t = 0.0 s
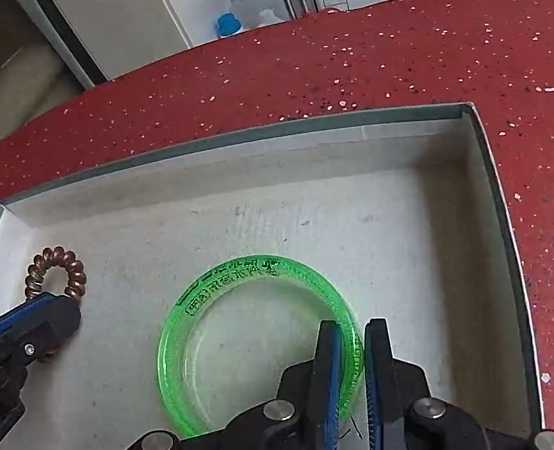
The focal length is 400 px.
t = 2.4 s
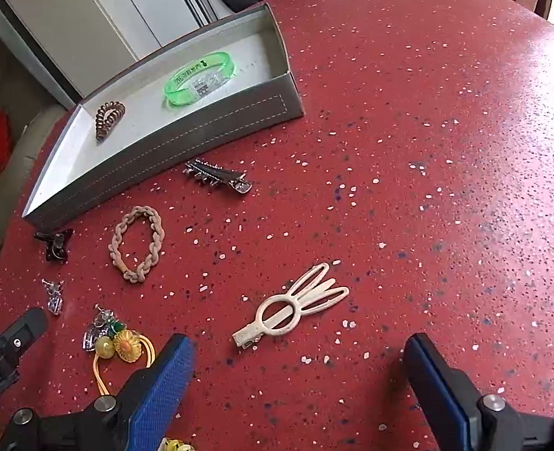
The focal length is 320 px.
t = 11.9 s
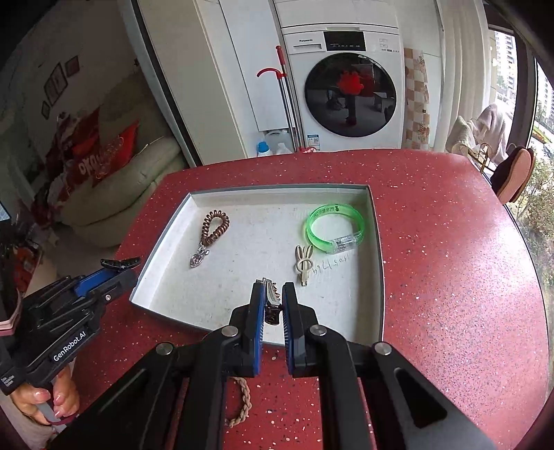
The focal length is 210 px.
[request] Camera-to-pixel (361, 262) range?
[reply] Somewhere near 22.8 centimetres.
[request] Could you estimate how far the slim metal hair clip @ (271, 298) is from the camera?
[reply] About 12.2 centimetres from the camera.
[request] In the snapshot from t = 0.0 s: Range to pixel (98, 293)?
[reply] Looks like 19.0 centimetres.
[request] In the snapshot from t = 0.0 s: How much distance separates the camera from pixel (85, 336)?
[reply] That's 17.9 centimetres.
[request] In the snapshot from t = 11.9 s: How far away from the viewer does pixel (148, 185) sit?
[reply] Maybe 81.2 centimetres.
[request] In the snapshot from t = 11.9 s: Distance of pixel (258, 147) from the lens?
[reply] It's roughly 115.8 centimetres from the lens.
